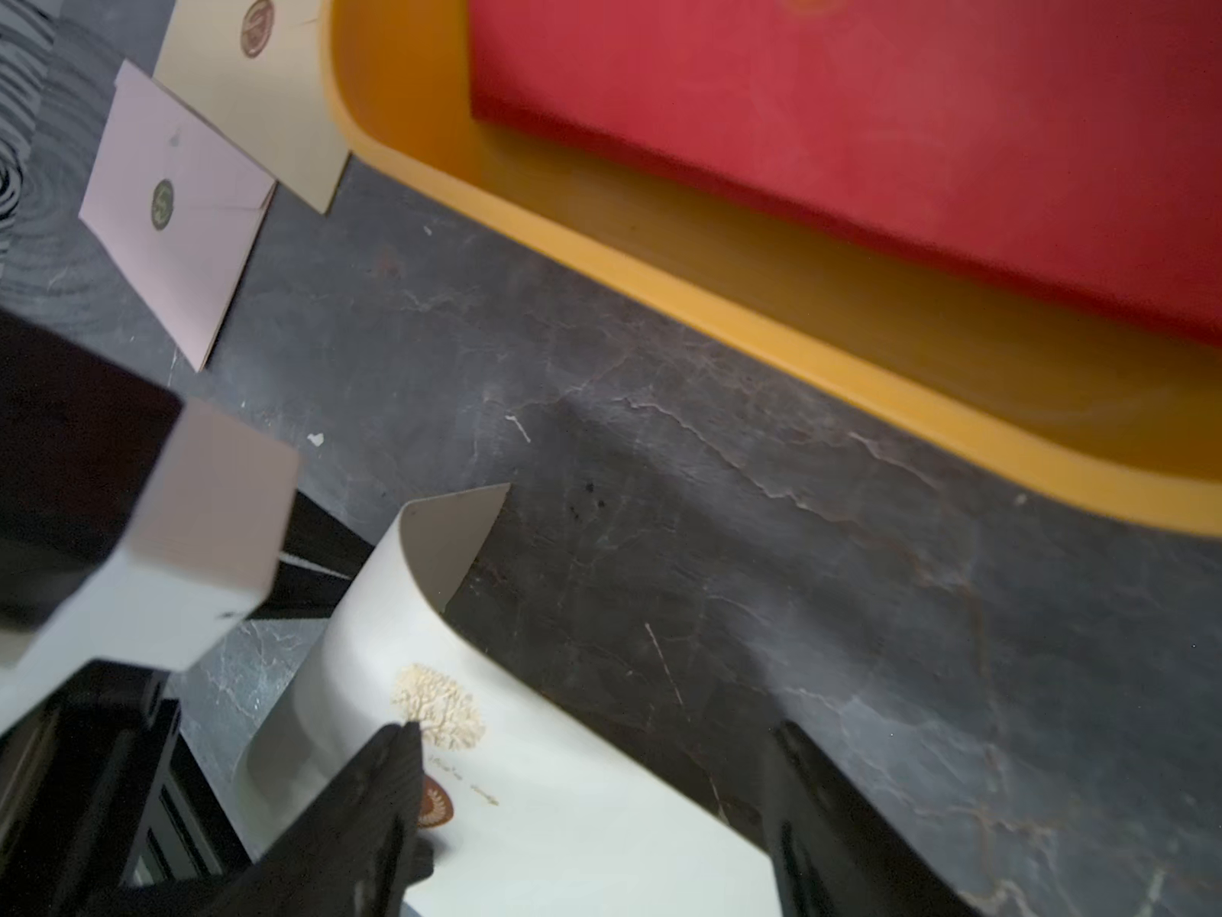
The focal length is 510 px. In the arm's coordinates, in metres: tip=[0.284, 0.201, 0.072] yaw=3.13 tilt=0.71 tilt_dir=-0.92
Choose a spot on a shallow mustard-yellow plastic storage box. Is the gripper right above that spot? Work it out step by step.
Shallow mustard-yellow plastic storage box: at (744, 317)
Spot straight below the gripper: (695, 655)
Offset right in the picture ≈ 0.028 m
Offset up in the picture ≈ 0.071 m
Picture right, in the arm's axes = (cos(yaw), sin(yaw)) = (cos(3.13), sin(3.13)) = (-1.000, 0.012)
Picture up, in the arm's axes = (-sin(yaw), cos(yaw)) = (-0.012, -1.000)
Move = offset right × picture right + offset up × picture up = 0.028 × (-1.000, 0.012) + 0.071 × (-0.012, -1.000) = (-0.029, -0.071) m
New position = tip + move = (0.284, 0.201) + (-0.029, -0.071) = (0.255, 0.130) m
Distance to move = √((-0.029)² + (-0.071)²) = 0.077 m
Lined up (within 0.02 m)? 0.077 ≥ 0.02, so no
